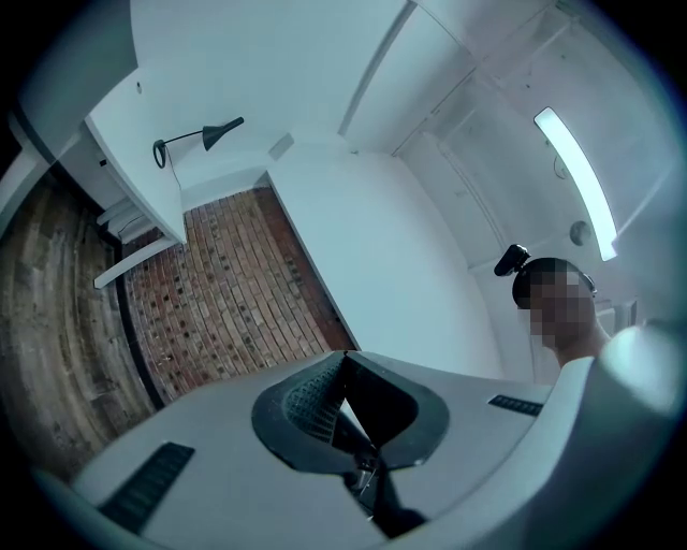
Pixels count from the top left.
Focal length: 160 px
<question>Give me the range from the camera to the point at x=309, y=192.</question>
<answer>Estimated at 42.7 inches.</answer>
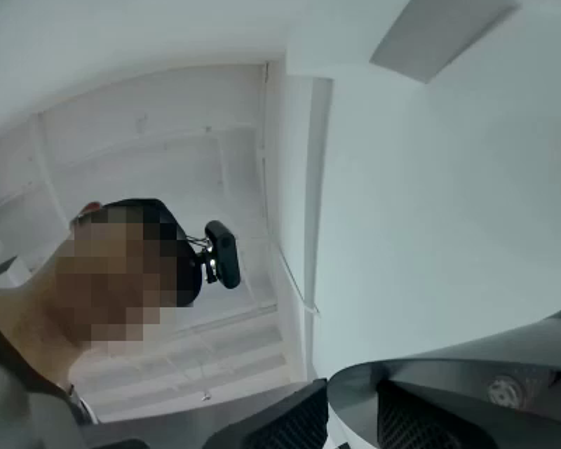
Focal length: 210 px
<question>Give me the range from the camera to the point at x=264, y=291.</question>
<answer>Estimated at 107.6 inches.</answer>
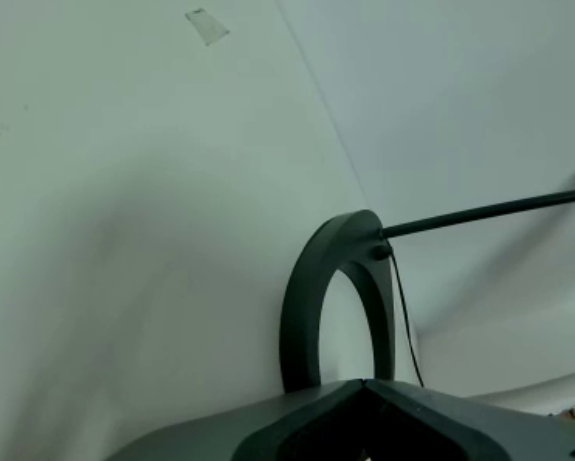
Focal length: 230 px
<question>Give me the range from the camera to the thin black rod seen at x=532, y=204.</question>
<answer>Estimated at 4.8 inches.</answer>
